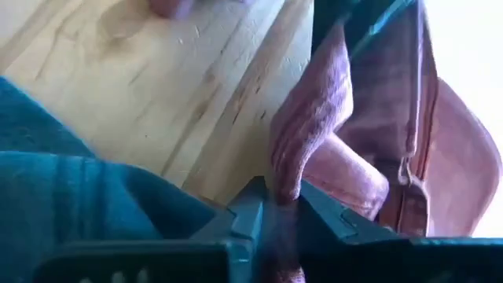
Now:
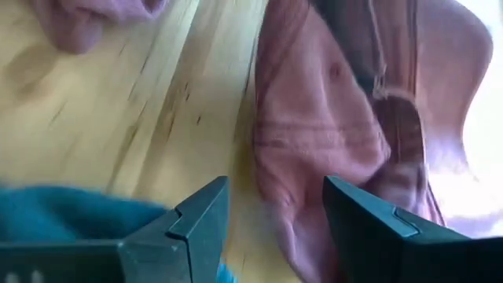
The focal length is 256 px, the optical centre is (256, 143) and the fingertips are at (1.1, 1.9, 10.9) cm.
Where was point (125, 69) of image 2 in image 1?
[207, 45]
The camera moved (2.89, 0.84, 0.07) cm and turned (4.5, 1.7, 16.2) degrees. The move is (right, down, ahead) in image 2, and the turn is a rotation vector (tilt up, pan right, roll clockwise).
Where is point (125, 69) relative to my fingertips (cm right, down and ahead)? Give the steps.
Same point in image 1: (207, 45)
Lens distortion: small
With the camera's turn undone = (207, 45) rotated by (-4.5, -1.7, -16.2) degrees = (178, 85)
Shift in x = 178 - 125 = 53 px
Pixels from centre = 178 - 256 = -78 px
Depth = (focal length * move right - pixels from centre * move ahead) / shift = (256 * 2.89 - (-78) * 0.07) / 53 = (739.84 - (-5.46)) / 53 = 745.3 / 53 = 14.1 cm
Right of the camera = (x - centre x) * depth / focal length = (125 - 256) * 14.1 / 256 = -7.2 cm
Down from the camera = (y - centre y) * depth / focal length = (69 - 143) * 14.1 / 256 = -4.1 cm
From the fingertips = (right, down, depth) - fingertips = (-7.2, -4.1, 14.1) - (1.1, 1.9, 10.9) = (-8.3, -6.0, 3.2) cm
Between the fingers? no
